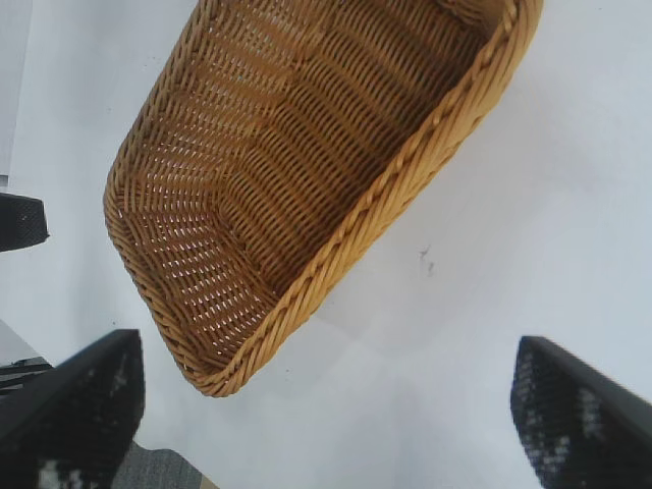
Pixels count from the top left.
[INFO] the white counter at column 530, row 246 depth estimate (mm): 270
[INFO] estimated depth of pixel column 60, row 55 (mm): 549
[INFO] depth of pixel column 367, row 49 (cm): 32.9
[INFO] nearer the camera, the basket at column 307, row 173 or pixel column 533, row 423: pixel column 533, row 423
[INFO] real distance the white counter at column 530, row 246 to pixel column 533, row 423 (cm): 17.2
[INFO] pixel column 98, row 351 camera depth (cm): 10.3
